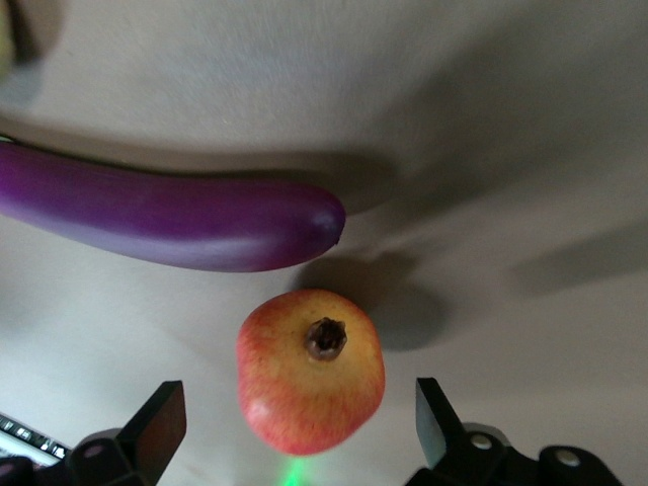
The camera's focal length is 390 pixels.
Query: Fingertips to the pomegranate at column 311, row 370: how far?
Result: 8mm.
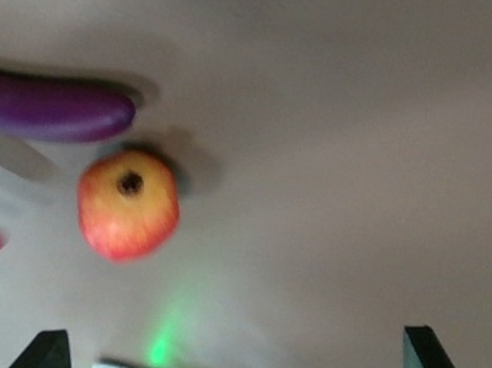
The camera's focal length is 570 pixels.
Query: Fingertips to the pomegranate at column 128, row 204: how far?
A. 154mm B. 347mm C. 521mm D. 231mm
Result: D.
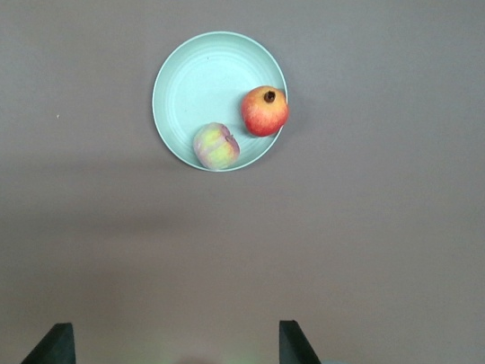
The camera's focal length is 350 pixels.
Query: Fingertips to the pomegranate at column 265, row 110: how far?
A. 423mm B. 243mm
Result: A.
